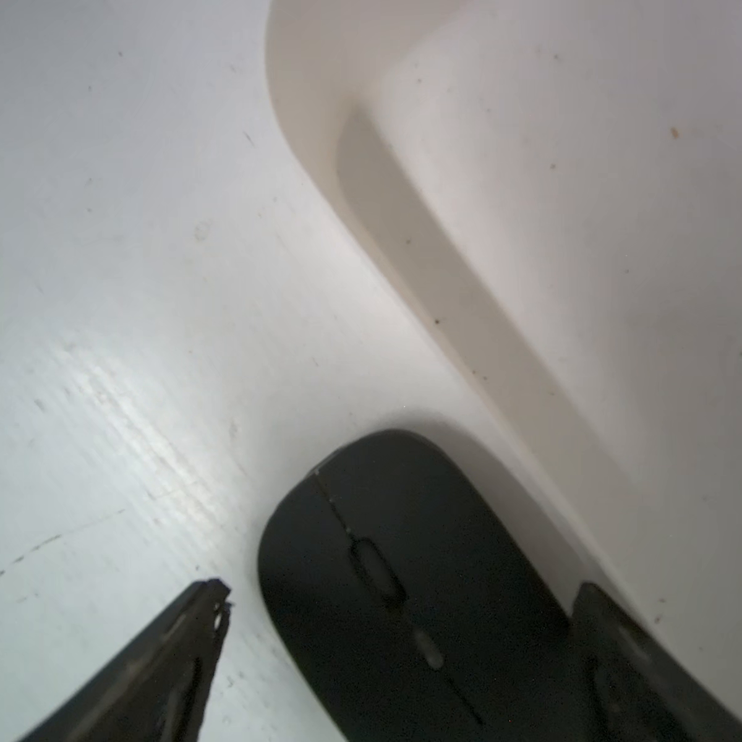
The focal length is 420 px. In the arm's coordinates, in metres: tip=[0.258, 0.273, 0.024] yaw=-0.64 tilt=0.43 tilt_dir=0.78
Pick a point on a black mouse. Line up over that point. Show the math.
Black mouse: pixel (419, 619)
Going straight down, the gripper lands at: (386, 603)
Gap right in the image: about 0.007 m
Gap up in the image: about -0.003 m
Image right, in the arm's axes = (cos(yaw), sin(yaw)) = (cos(-0.64), sin(-0.64)) = (0.802, -0.597)
Image up, in the arm's axes = (-sin(yaw), cos(yaw)) = (0.597, 0.802)
Move = gap right * image right + gap up * image up = 0.007 * (0.802, -0.597) + (-0.003) * (0.597, 0.802) = (0.004, -0.007) m
New position = tip + move = (0.258, 0.273) + (0.004, -0.007) = (0.262, 0.266) m
Length of the move = sqrt(0.004^2 + (-0.007)^2) = 0.008 m
Lined up already (within 0.02 m)? 0.008 < 0.02, so yes
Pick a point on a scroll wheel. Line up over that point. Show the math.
Scroll wheel: pixel (370, 562)
Going straight down, the gripper lands at: (386, 603)
Gap right in the image: about -0.004 m
Gap up in the image: about 0.008 m
Image right, in the arm's axes = (cos(yaw), sin(yaw)) = (cos(-0.64), sin(-0.64)) = (0.802, -0.597)
Image up, in the arm's axes = (-sin(yaw), cos(yaw)) = (0.597, 0.802)
Move = gap right * image right + gap up * image up = -0.004 * (0.802, -0.597) + 0.008 * (0.597, 0.802) = (0.002, 0.009) m
New position = tip + move = (0.258, 0.273) + (0.002, 0.009) = (0.260, 0.282) m
Length of the move = sqrt(0.002^2 + 0.009^2) = 0.009 m
Lined up already (within 0.02 m)? 0.009 < 0.02, so yes
